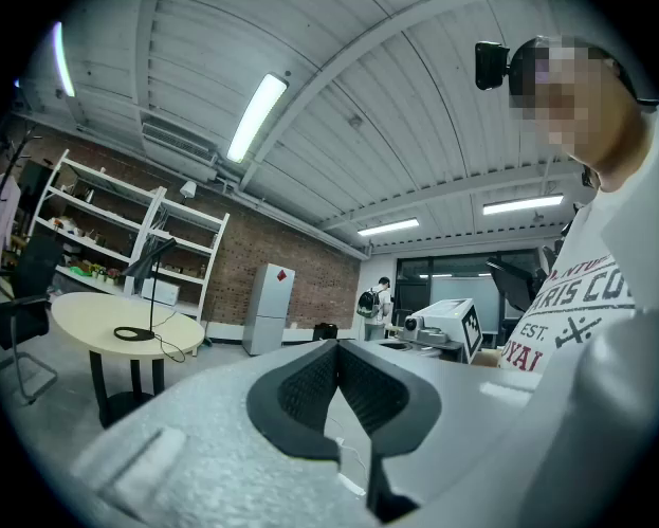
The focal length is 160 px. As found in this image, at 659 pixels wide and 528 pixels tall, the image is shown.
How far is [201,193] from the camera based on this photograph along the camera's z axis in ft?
6.940

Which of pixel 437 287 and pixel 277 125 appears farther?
pixel 437 287

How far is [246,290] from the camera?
103.25 inches

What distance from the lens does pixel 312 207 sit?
3.022 meters

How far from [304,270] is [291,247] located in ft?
1.876

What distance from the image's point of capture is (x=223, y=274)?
7.798ft

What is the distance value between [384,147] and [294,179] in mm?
1411

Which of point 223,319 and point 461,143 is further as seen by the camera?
point 223,319

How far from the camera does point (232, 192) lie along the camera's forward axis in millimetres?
2240

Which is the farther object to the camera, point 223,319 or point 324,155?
point 223,319

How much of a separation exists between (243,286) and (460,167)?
11.743 feet

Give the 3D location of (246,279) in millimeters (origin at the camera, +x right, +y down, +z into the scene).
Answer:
(-1451, 280, 2631)

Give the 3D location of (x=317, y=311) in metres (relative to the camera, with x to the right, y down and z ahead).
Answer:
(-0.272, 1.105, 3.606)

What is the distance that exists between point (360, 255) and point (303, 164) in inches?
106.50

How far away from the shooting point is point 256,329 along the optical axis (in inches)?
84.57

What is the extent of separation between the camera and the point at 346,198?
2518 mm

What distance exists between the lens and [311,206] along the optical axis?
2.987 metres

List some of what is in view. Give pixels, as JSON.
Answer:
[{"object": "lamp", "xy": [147, 259]}]
